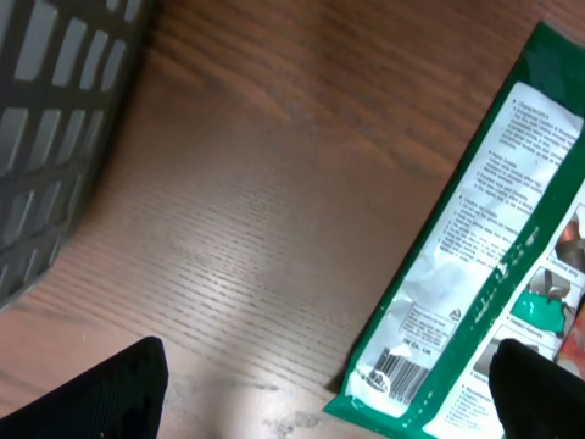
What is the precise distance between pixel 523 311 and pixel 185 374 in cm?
24.3

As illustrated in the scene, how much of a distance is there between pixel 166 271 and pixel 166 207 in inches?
1.75

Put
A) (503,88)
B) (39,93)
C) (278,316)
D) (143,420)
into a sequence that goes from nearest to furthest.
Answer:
1. (143,420)
2. (39,93)
3. (503,88)
4. (278,316)

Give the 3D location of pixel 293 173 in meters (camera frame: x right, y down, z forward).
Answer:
(0.001, -0.030, 0.262)

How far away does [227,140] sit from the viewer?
0.851 ft

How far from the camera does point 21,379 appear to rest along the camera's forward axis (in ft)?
0.988

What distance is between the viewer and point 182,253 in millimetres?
277

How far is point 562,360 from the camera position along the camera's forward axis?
10.16 inches

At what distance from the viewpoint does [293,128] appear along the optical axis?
0.256 m

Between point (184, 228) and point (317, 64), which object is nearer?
point (317, 64)

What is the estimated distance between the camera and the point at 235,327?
0.286 m

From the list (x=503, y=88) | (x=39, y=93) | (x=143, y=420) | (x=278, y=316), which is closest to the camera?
(x=143, y=420)

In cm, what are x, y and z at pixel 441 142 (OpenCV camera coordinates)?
(9.8, -5.1, 25.3)

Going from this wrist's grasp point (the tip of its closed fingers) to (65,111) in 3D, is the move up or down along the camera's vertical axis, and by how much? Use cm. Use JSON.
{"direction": "up", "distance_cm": 7.9}

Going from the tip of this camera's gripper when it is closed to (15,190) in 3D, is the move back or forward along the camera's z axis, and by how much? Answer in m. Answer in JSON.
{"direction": "forward", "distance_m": 0.067}

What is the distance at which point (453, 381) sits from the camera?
269mm

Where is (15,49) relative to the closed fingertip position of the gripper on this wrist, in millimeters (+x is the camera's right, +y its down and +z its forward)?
(-92, -86, 34)

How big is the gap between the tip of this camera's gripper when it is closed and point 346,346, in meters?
0.202

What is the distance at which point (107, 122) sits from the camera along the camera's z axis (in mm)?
229

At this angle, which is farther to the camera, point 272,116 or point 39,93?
point 272,116

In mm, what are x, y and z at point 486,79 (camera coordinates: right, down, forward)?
(125, -90, 244)

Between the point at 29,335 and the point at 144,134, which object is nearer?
the point at 144,134

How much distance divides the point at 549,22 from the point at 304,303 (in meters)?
0.243

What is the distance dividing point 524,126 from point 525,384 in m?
0.213

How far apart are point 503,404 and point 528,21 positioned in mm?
246

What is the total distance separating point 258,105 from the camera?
9.99 inches

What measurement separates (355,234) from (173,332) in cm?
14.6
